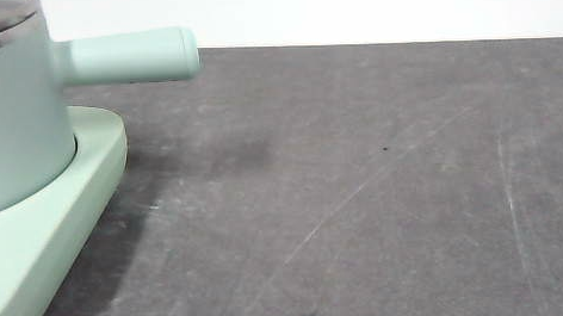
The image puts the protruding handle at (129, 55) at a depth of 316 mm.
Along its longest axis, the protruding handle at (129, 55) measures 80 mm.
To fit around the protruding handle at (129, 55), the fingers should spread 28 mm.
